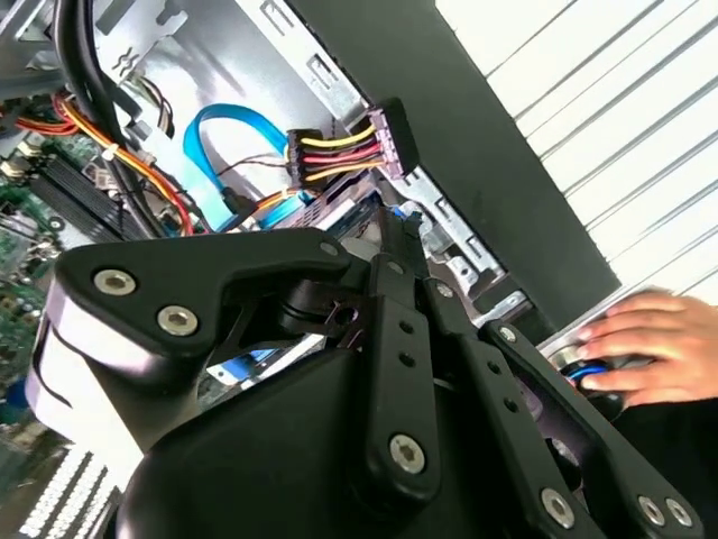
* **the spot at pixel (378, 198) z distance from camera:** 19.8 cm
* **dist the spot at pixel (154, 88) to the spot at pixel (656, 111):** 35.8 cm
* **the spot at pixel (678, 330) z-depth:** 37.9 cm
